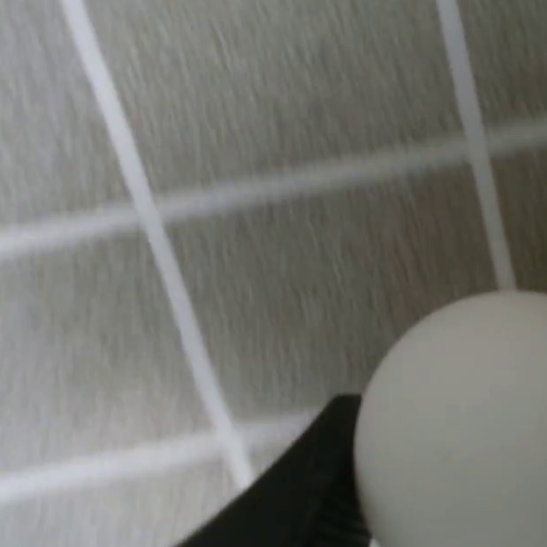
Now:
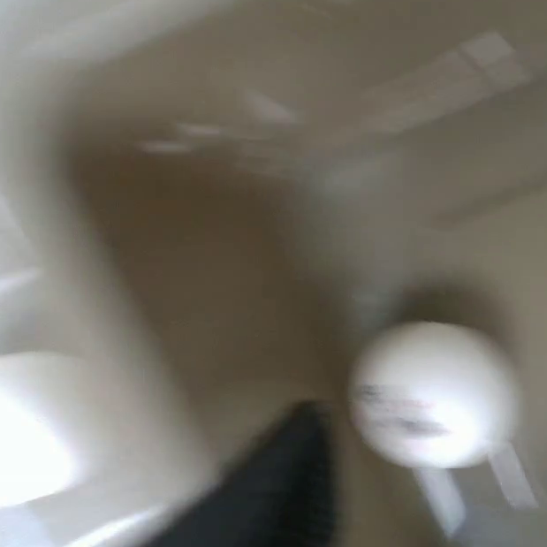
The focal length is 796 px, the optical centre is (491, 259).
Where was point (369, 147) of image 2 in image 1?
out of view
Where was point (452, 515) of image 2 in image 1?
out of view
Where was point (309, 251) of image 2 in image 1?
out of view
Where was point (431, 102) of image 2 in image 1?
out of view
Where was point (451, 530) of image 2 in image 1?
out of view
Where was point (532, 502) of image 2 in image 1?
out of view
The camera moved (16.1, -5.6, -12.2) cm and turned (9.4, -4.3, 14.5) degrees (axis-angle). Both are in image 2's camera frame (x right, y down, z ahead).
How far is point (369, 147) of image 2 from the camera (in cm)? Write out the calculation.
Match in image 1: out of view, so can't triangulate
Depth ≈ 23.4 cm
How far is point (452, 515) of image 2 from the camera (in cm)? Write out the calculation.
Match in image 1: out of view, so can't triangulate
Depth ≈ 24.7 cm
